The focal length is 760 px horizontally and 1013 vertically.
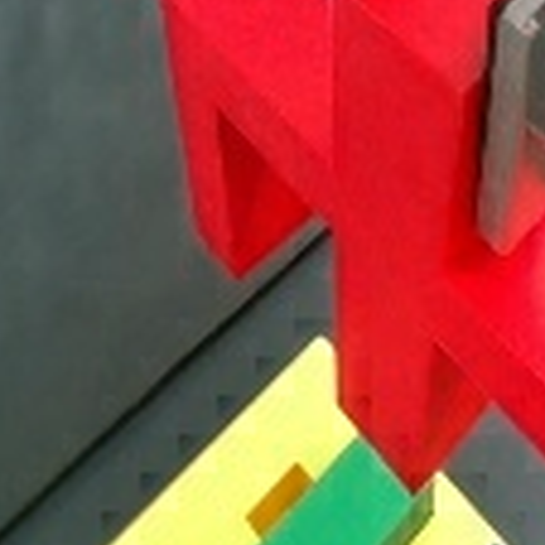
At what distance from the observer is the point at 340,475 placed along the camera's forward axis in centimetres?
33.8

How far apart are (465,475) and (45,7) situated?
12.06 inches

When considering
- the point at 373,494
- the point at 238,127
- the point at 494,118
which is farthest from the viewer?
the point at 373,494

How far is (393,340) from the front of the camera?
0.167m

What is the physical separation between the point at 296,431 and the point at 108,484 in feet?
0.409

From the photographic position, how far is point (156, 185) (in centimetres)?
46.8

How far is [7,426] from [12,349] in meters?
0.031

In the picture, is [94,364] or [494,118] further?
[94,364]

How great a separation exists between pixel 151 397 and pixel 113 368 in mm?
28

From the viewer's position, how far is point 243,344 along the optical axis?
48.2cm

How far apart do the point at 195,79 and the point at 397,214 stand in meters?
0.072

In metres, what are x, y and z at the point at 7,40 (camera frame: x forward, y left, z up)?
(0.438, 0.141, 0.094)

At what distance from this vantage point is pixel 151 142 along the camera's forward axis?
46.7 centimetres

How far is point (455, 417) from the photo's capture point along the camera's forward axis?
184 mm

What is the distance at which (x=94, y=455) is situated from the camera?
1.497 feet

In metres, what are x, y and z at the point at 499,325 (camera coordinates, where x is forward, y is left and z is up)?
(0.137, -0.042, -0.007)

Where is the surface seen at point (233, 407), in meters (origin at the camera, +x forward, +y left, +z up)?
(0.460, 0.021, -0.061)

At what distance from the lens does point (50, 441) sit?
444 mm

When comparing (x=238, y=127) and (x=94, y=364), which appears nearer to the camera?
(x=238, y=127)

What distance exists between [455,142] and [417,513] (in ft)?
0.769

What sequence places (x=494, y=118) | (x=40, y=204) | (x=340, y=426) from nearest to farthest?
(x=494, y=118), (x=340, y=426), (x=40, y=204)

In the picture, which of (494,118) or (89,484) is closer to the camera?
(494,118)

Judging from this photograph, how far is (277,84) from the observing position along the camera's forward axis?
0.571 feet
